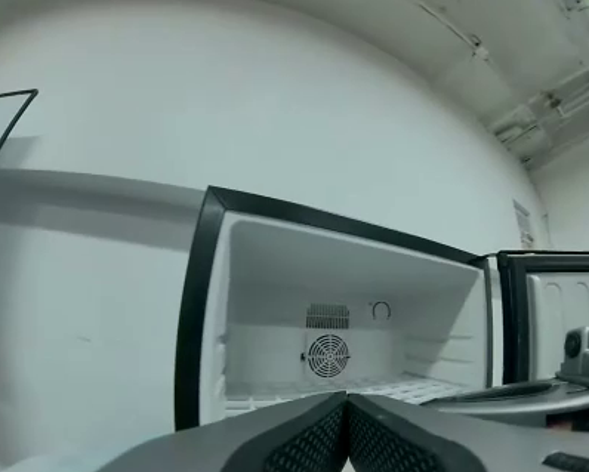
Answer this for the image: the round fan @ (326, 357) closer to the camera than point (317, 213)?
No.
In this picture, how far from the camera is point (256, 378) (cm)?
33.3 centimeters.
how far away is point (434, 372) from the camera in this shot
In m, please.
0.295 meters.
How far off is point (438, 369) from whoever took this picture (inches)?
11.3 inches.
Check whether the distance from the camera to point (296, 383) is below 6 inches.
No.
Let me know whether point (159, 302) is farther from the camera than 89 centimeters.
No.
